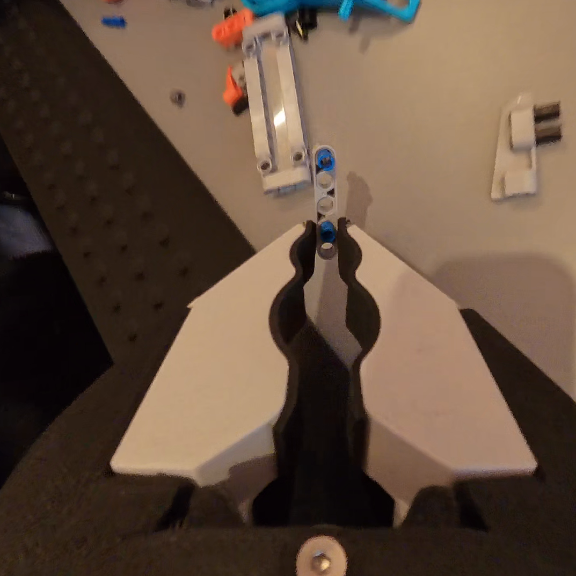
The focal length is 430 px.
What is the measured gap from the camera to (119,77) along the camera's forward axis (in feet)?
0.947

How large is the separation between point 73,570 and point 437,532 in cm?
4.4

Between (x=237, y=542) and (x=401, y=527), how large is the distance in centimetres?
2.1

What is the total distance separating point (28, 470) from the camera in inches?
2.68

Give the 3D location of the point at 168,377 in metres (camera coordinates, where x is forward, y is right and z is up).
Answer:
(0.081, -0.021, -0.016)

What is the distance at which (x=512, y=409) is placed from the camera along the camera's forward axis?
0.231ft

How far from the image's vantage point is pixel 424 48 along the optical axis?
168 millimetres

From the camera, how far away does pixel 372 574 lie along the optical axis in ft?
0.163

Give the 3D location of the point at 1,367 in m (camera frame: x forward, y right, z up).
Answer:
(0.258, -0.155, -0.043)

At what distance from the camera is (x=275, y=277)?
105 millimetres

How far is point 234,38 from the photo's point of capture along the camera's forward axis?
0.718 ft

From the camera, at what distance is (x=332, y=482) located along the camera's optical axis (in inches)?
6.30

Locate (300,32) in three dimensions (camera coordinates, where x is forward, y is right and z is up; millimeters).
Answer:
(199, 7, 121)

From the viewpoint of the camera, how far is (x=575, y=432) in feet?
0.217
